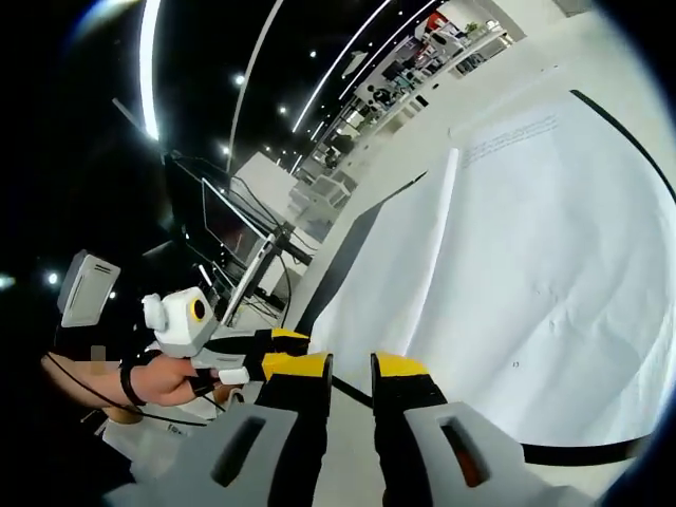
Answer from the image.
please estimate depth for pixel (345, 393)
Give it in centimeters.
16.8 centimeters.
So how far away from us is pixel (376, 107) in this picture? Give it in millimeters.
4130 millimeters.
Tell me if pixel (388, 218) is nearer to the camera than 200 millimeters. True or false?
False.
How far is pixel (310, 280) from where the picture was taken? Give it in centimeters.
50.5 centimeters.
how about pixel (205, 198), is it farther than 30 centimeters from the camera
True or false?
True.
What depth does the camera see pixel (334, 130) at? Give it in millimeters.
4522 millimeters.
